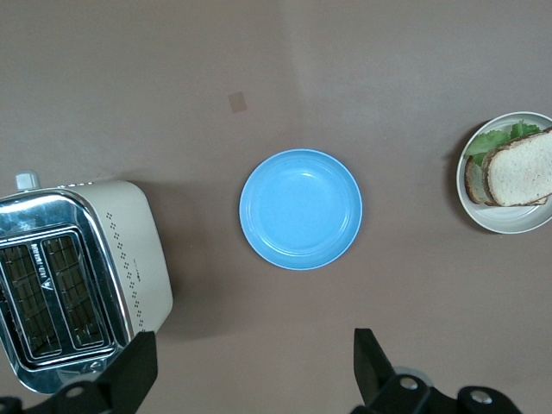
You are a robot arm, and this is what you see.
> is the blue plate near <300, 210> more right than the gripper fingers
yes
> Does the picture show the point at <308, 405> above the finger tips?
No.
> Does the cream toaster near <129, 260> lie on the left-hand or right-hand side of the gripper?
With respect to the fingers, the cream toaster near <129, 260> is located on the left.
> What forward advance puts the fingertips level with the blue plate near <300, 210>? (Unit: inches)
The forward offset of the blue plate near <300, 210> from the gripper's fingertips along the gripper's pointing direction is 15.6 inches.
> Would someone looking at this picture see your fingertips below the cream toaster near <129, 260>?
Yes.
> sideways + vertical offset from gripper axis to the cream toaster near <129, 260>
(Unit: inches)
In the tool frame, pointing the fingers straight at the cream toaster near <129, 260> calls for a shift of 7.2 inches left and 1.0 inches down.
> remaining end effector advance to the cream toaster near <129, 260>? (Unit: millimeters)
Moving straight along its axis, the tool tip reaches the level of the cream toaster near <129, 260> after 264 millimeters.
